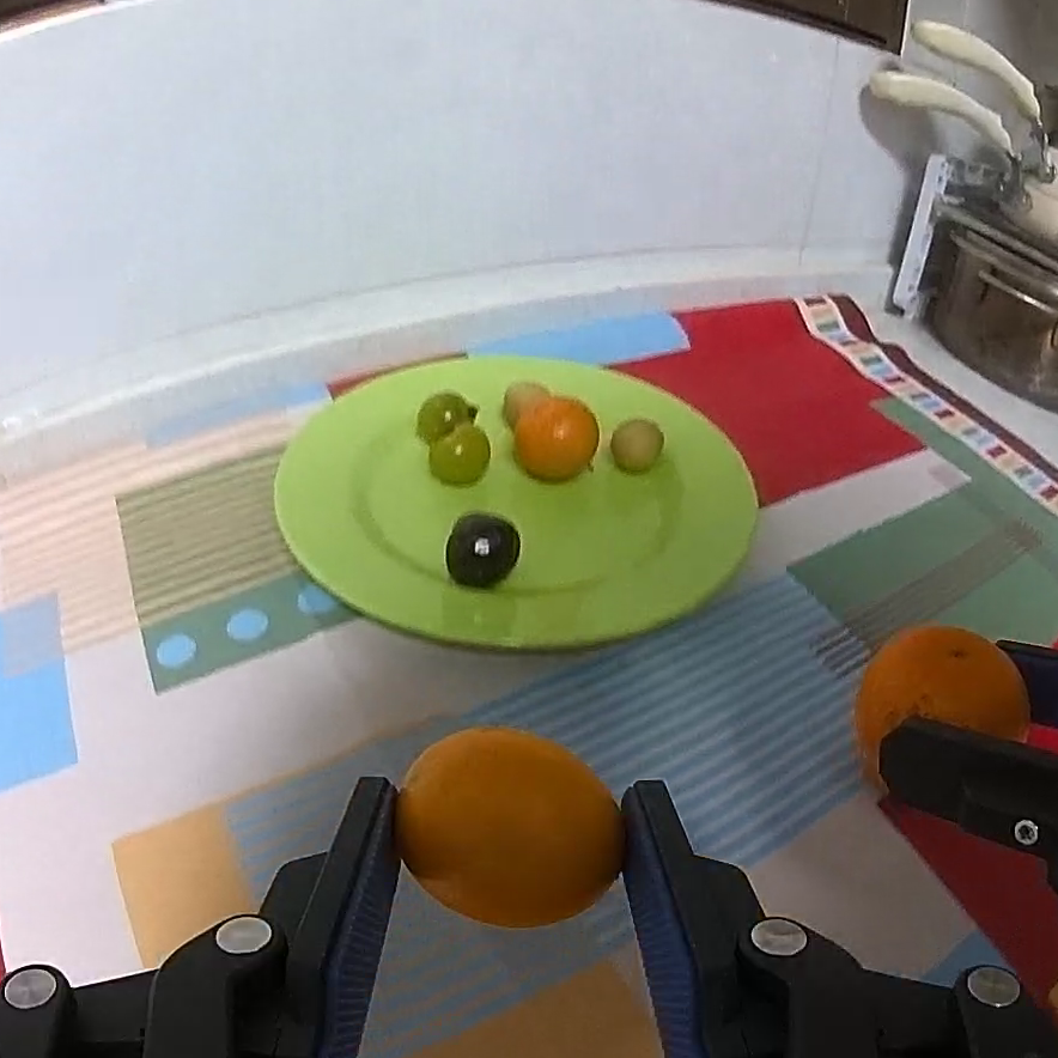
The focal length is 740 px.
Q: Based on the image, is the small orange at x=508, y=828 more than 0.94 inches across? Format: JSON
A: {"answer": true}
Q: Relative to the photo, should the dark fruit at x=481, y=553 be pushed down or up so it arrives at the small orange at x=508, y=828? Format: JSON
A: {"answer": "down"}
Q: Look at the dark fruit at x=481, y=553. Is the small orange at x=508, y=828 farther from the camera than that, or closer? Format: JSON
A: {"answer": "closer"}
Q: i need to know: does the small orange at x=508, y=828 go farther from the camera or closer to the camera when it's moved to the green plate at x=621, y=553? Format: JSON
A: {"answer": "farther"}
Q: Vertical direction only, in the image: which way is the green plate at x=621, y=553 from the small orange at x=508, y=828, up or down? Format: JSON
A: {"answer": "up"}
